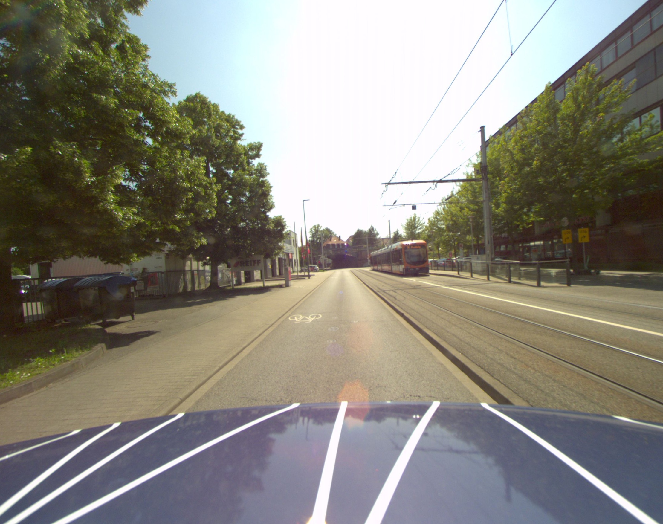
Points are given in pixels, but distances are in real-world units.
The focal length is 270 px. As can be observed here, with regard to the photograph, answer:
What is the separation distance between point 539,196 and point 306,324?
55.2 feet

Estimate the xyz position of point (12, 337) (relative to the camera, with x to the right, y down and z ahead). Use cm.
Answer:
(-749, 177, 679)

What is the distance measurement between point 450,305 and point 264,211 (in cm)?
1310

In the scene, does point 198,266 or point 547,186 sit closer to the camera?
point 547,186

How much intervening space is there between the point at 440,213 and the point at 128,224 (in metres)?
37.4

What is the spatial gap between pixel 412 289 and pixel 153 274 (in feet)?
47.7

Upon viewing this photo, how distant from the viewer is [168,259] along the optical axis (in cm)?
1696

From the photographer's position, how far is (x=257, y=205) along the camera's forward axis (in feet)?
64.8

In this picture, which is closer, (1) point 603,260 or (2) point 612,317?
(2) point 612,317

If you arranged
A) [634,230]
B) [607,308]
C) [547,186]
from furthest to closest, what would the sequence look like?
[634,230], [547,186], [607,308]

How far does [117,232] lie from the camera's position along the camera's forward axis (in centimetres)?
531

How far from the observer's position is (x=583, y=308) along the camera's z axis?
6.83 meters

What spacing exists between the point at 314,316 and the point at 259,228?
1028 centimetres

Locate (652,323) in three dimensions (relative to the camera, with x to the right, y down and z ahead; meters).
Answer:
(6.45, 1.24, 5.12)

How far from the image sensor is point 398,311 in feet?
28.0

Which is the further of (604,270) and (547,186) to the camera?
(604,270)

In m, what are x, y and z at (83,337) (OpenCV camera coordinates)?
(-5.81, 1.79, 6.70)

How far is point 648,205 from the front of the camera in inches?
737

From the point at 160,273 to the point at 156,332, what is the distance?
9894 mm

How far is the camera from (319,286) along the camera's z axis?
68.8ft

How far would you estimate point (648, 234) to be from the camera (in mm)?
16680

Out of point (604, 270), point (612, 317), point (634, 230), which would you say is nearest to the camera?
point (612, 317)

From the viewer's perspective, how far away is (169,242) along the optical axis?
7927 mm
